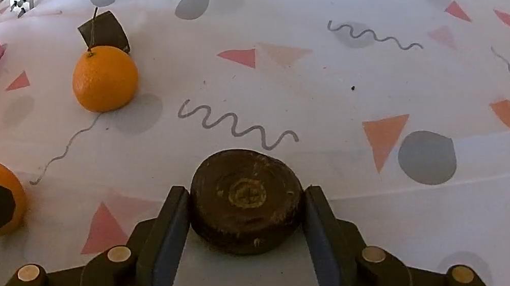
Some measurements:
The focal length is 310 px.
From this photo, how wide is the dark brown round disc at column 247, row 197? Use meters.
My estimate is 0.039 meters.

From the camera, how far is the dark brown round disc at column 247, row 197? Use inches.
The depth is 4.2 inches.

